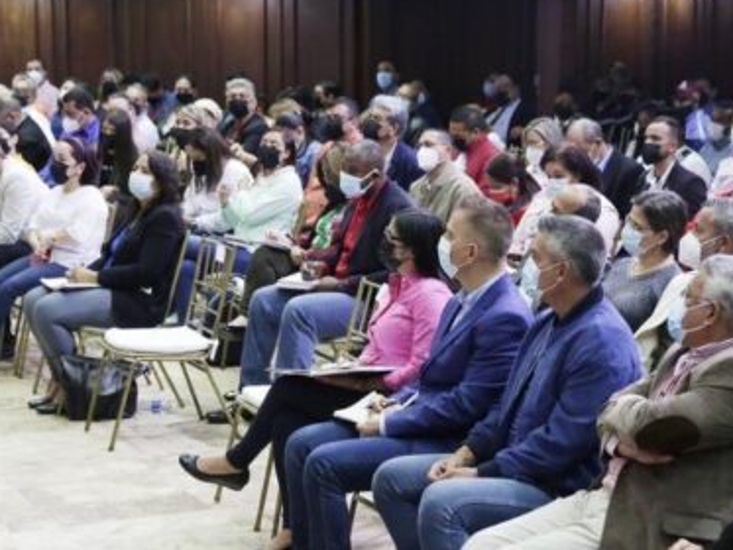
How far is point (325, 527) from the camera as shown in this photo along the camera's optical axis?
546 cm

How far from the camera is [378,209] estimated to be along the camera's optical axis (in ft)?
26.0

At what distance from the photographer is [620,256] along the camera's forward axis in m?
8.21

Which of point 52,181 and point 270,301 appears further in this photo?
point 52,181

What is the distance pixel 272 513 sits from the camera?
22.2 feet

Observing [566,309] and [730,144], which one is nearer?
[566,309]

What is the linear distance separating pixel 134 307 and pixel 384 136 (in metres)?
2.64

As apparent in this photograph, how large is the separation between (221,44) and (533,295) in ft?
43.1

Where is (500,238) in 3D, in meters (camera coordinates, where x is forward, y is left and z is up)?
(5.50, -0.43, 0.12)

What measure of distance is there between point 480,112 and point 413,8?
28.4 ft

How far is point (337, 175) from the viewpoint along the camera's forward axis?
8598mm

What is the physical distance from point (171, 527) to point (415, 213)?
5.32ft

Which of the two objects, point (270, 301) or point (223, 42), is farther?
point (223, 42)

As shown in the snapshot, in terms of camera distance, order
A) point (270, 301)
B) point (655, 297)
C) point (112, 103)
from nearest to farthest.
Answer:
point (655, 297) < point (270, 301) < point (112, 103)

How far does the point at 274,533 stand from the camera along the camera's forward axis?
6324 millimetres

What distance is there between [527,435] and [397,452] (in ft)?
1.97

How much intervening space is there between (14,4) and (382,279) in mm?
13306

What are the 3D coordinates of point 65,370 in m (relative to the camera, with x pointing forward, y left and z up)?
(8.22, 1.46, -0.46)

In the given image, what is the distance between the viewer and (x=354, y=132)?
10.6 m

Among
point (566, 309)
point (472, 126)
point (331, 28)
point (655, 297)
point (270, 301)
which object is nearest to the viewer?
point (566, 309)

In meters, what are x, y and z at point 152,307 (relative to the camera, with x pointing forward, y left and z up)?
(8.32, 1.06, -0.16)

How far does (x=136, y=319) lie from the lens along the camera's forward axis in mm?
8316

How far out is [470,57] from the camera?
1973cm
